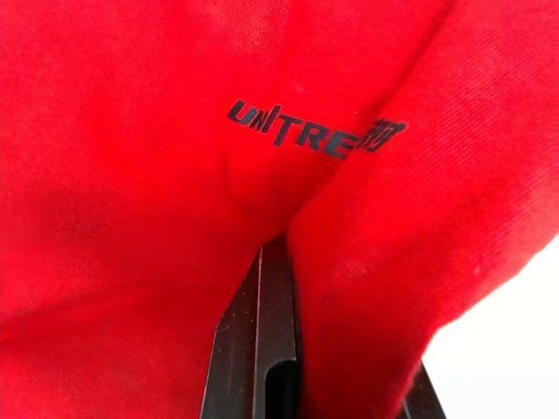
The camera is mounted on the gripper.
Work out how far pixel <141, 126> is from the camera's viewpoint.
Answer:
The camera is 0.10 m from pixel <141, 126>.
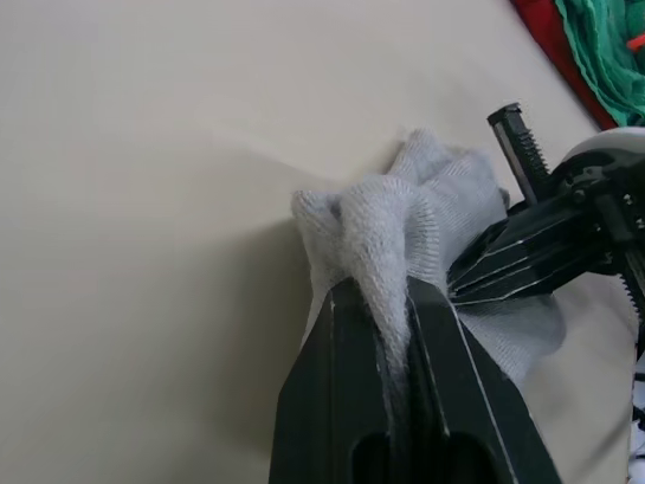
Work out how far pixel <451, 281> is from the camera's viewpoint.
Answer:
The camera is 0.14 m from pixel <451, 281>.
